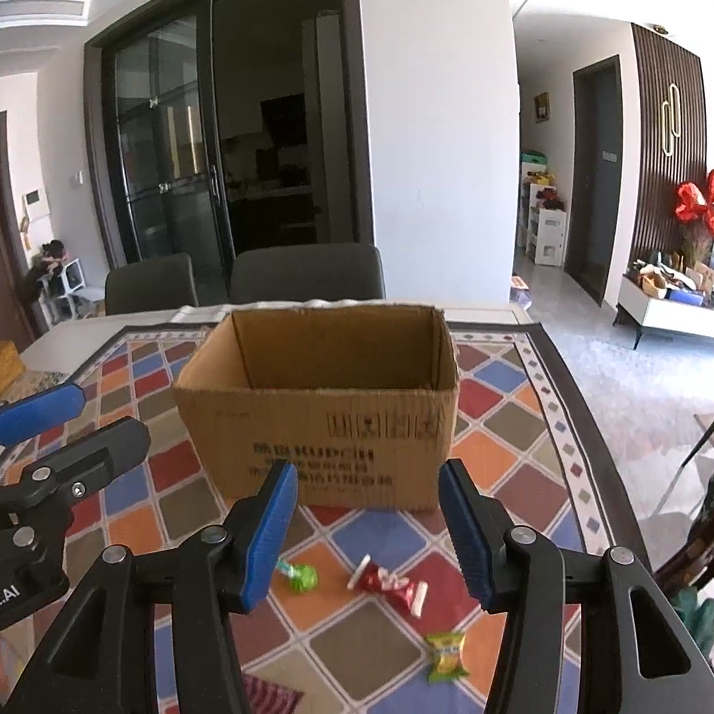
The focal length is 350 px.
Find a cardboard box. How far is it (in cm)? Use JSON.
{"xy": [317, 406], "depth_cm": 24.9}
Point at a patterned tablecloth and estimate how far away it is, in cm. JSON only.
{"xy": [499, 431], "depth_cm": 40.3}
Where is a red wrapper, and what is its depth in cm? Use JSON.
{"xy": [392, 588], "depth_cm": 24.1}
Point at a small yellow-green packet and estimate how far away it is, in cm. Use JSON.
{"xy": [444, 655], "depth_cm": 19.3}
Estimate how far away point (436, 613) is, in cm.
23.5
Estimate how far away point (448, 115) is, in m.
1.059
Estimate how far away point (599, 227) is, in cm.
247.5
